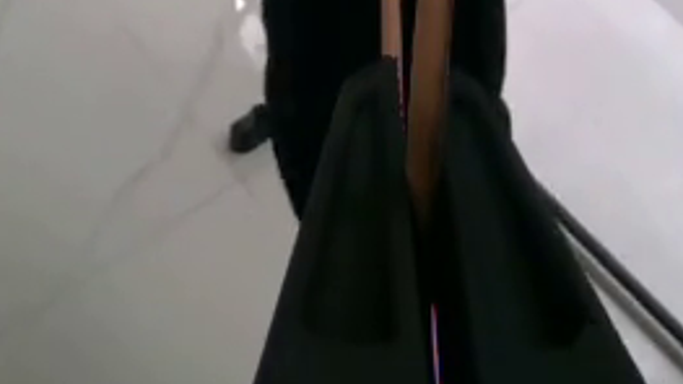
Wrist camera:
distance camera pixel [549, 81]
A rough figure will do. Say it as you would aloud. One hundred twenty-two centimetres.
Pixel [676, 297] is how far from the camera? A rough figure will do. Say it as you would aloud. One hundred nine centimetres.
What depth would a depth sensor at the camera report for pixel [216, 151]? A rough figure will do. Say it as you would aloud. One hundred twenty centimetres.
